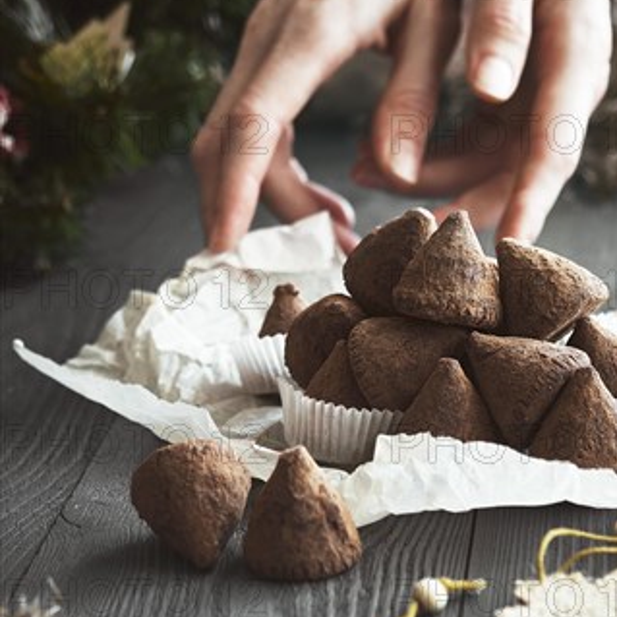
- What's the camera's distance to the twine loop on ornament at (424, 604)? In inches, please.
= 21.9
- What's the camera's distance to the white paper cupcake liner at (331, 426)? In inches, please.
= 25.3
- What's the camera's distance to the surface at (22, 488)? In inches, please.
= 25.5
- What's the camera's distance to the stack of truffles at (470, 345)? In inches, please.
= 24.7
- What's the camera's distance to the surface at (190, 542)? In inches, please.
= 23.0
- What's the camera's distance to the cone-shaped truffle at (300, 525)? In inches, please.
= 22.7
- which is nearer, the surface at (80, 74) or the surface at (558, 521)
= surface at (558, 521)
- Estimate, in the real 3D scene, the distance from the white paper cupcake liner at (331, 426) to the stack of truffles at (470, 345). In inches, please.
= 1.8
